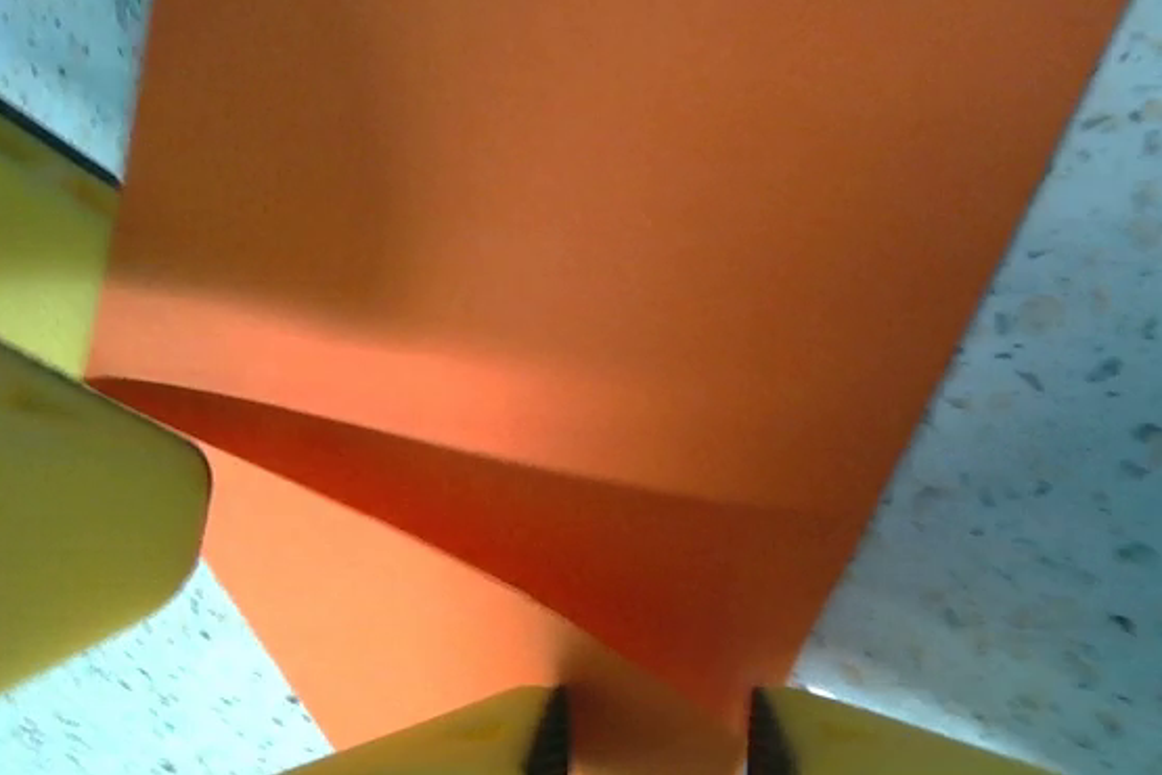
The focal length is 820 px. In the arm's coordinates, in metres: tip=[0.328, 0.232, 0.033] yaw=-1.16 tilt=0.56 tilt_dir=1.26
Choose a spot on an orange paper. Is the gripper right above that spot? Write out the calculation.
Orange paper: pixel (570, 237)
Spot straight below the gripper: (718, 665)
Error right in the picture ~ -0.019 m
Error up in the picture ~ 0.057 m
Picture right, in the arm's axes = (cos(yaw), sin(yaw)) = (cos(-1.16), sin(-1.16)) = (0.399, -0.917)
Picture up, in the arm's axes = (-sin(yaw), cos(yaw)) = (0.917, 0.399)
Move = error right * picture right + error up * picture up = -0.019 * (0.399, -0.917) + 0.057 * (0.917, 0.399) = (0.045, 0.040) m
New position = tip + move = (0.328, 0.232) + (0.045, 0.040) = (0.373, 0.272) m
Length of the move = sqrt(0.045**2 + 0.040**2) = 0.060 m
Lined up (within 0.02 m)? 0.060 >= 0.02, so no
